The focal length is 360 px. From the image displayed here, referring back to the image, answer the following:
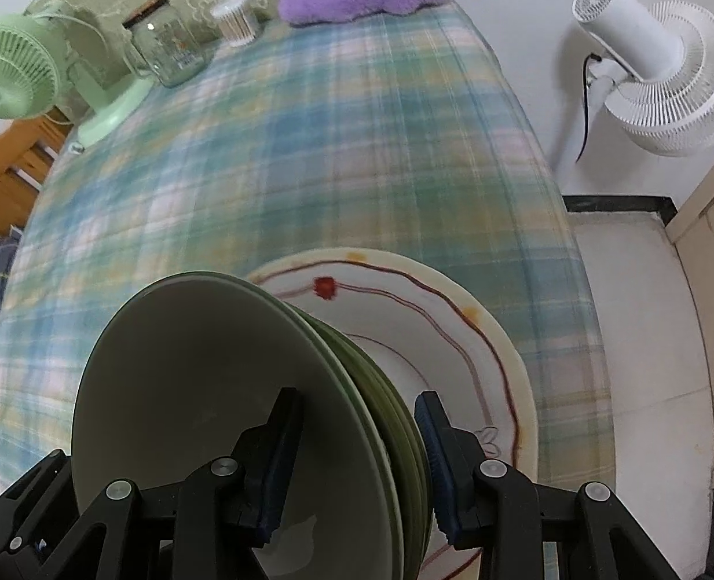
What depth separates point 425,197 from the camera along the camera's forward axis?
24.5 cm

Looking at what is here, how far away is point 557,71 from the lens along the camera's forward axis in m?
0.513

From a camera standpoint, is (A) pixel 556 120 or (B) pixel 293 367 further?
(A) pixel 556 120

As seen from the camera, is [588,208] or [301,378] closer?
[301,378]

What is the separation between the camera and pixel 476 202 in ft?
0.773

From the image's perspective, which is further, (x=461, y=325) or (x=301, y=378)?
(x=461, y=325)

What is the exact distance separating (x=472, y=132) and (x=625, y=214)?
3.467ft

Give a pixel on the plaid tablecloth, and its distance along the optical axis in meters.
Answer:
(301, 145), 0.291 meters

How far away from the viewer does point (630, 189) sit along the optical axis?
2.722 feet

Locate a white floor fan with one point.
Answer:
[662,76]

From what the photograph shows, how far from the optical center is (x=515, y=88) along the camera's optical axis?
57.0cm

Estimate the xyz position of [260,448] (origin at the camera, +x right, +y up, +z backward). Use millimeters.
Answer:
(-24, -39, -80)

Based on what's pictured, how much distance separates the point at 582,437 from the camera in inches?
6.49

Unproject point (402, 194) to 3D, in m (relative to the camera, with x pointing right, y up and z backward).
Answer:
(0.032, 0.069, -0.250)

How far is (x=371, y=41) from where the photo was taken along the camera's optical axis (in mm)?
345

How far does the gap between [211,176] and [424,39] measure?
0.921 feet

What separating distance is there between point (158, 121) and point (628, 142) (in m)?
0.999

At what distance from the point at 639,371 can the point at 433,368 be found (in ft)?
3.282

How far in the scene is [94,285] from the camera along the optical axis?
0.289m
